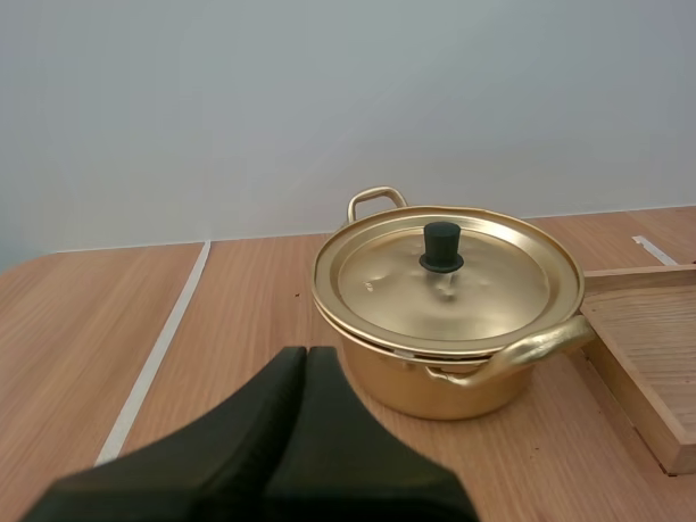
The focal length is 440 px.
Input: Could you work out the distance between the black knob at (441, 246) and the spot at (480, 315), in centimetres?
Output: 4.9 centimetres.
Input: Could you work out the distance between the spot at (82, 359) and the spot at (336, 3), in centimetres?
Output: 35.7 centimetres.
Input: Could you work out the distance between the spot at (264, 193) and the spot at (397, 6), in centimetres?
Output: 21.9 centimetres.
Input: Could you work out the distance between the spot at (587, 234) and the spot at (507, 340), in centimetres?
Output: 29.5 centimetres.
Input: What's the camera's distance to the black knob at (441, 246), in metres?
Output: 0.267 metres.
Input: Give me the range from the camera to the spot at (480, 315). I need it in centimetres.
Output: 24.2 centimetres.
